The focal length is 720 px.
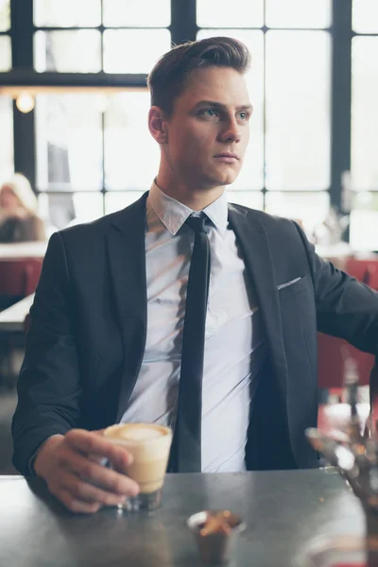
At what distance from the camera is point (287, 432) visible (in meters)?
1.57

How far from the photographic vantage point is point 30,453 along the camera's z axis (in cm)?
128

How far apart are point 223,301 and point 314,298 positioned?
235mm

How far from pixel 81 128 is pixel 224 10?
5.90 ft

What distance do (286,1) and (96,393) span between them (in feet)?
20.9

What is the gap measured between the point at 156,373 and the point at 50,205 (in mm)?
5841

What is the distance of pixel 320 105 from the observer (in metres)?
7.15

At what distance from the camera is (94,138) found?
7.08m

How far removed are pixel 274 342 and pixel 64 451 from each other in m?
0.65

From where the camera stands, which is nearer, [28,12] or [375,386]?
[375,386]

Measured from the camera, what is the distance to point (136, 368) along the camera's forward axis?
1.52 metres

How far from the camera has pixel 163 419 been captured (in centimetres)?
158

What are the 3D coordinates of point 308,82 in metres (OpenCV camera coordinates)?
(1.17, -1.97, 7.10)

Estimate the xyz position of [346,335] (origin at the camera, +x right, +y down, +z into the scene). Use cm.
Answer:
(38, 13, 176)

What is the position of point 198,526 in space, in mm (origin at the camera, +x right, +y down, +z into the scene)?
(12, 305, 907)

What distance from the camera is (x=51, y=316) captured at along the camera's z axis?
153 cm

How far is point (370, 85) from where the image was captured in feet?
23.4

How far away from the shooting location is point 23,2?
7012 millimetres

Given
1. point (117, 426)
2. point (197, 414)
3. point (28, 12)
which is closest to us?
point (117, 426)

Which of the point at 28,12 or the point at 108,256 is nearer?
the point at 108,256

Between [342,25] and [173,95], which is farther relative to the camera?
[342,25]

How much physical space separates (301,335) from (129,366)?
0.42 meters

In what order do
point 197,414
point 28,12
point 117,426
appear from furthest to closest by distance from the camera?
1. point 28,12
2. point 197,414
3. point 117,426
